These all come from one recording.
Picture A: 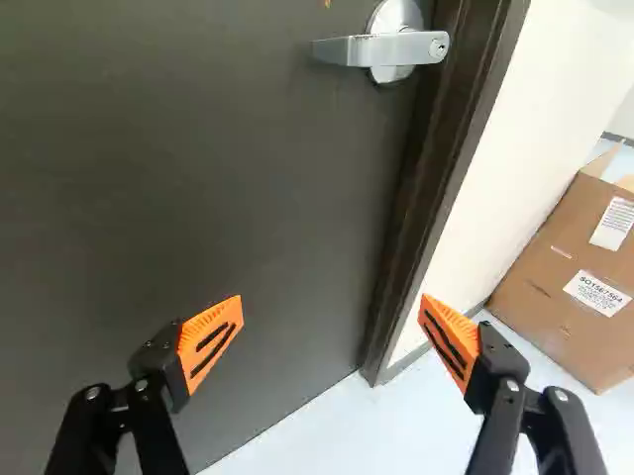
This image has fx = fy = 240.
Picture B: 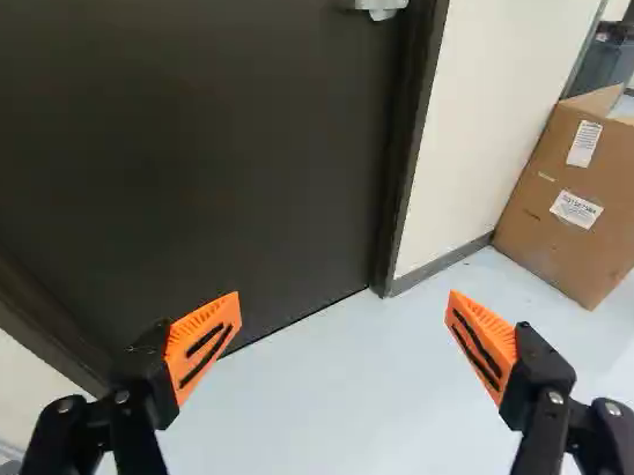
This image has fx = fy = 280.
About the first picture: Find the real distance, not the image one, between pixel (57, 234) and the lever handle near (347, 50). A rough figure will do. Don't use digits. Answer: Thirteen inches.
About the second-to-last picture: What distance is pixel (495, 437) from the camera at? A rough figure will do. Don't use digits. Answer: Three inches.
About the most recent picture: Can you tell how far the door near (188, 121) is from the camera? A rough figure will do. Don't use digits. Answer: Twenty-two inches.
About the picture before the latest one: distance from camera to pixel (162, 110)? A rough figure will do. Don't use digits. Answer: Eight inches.
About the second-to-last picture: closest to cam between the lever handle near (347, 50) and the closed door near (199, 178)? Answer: The lever handle.
